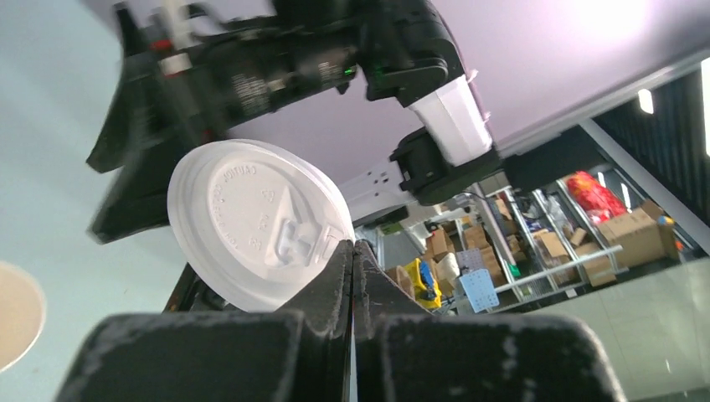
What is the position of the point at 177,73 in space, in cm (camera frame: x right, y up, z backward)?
(-10.2, 7.3, -20.3)

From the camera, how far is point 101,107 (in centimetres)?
54.1

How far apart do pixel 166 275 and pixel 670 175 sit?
4851 millimetres

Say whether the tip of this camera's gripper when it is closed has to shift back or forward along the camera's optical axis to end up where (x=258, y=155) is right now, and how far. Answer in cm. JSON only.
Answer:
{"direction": "forward", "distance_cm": 2.8}

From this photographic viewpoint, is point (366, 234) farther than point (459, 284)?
No

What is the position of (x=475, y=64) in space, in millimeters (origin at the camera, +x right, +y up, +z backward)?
(250, 292, -756)

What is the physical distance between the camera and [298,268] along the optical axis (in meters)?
0.179

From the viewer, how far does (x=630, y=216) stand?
376.2 centimetres

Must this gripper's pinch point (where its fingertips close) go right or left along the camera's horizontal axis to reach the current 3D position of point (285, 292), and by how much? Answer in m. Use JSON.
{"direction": "left", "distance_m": 0.034}

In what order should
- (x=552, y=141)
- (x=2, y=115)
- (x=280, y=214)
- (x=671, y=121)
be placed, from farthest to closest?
(x=671, y=121) → (x=552, y=141) → (x=2, y=115) → (x=280, y=214)

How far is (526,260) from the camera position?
13.411 ft

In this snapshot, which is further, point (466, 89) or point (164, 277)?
point (164, 277)

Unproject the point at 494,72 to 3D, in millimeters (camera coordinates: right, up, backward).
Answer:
(295, 279, -769)

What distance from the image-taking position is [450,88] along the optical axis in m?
0.309

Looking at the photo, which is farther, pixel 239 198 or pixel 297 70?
pixel 297 70

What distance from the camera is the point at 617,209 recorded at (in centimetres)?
387.7

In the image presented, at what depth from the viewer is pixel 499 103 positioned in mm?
816

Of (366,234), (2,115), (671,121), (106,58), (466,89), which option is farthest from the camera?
(671,121)

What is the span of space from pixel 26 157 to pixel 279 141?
48.0 centimetres

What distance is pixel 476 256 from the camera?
387.9 cm

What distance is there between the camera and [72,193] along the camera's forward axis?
449 millimetres

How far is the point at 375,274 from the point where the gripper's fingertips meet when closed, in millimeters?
48

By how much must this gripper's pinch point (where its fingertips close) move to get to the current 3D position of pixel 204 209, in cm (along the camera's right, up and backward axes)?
(-7.6, 1.4, -3.3)

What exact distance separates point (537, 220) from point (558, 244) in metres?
0.347

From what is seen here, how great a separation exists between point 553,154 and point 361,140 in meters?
0.496

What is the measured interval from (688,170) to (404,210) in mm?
3819

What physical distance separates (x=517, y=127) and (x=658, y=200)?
4.118m
